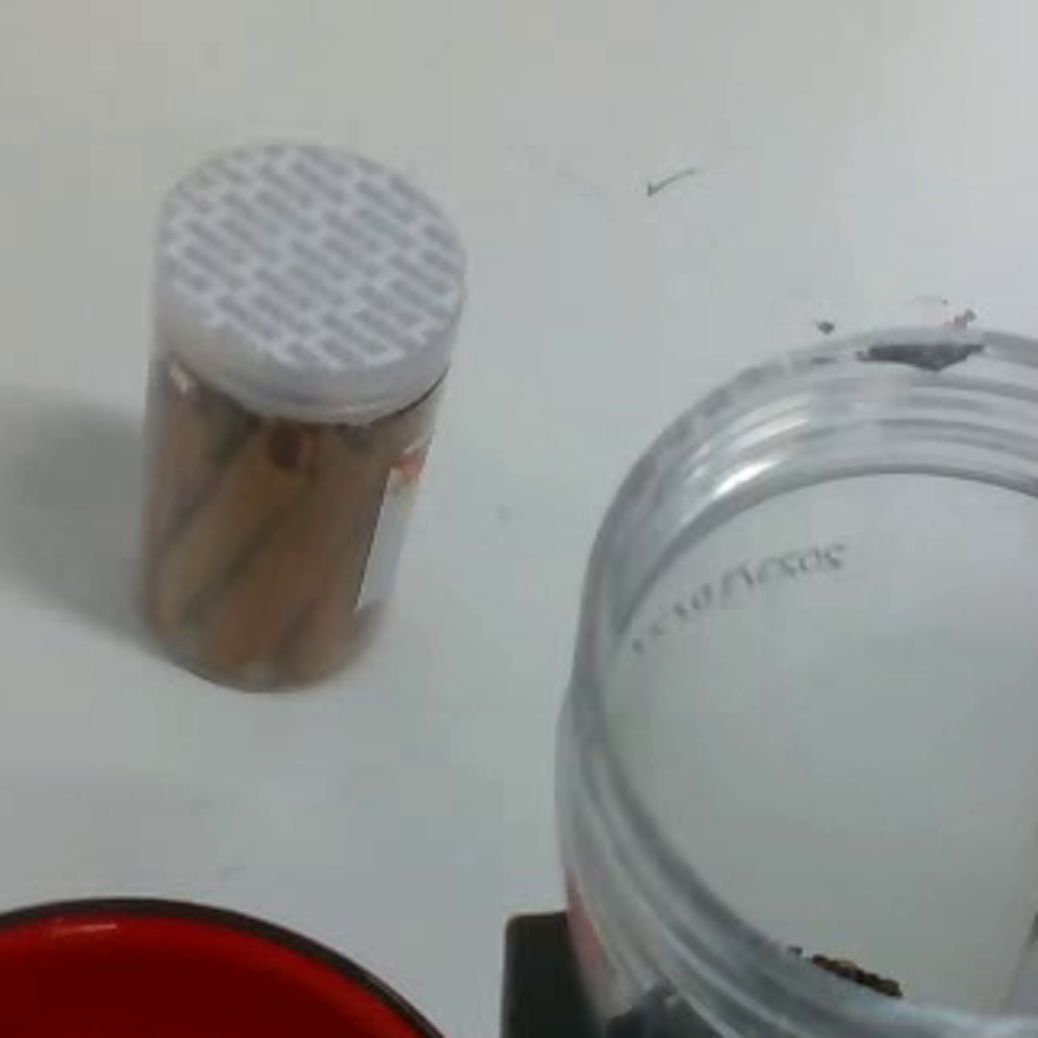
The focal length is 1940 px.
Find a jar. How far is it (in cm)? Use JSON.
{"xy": [307, 272], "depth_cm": 39.5}
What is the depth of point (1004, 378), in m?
0.188
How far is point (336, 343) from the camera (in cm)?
38.7
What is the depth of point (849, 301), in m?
0.603
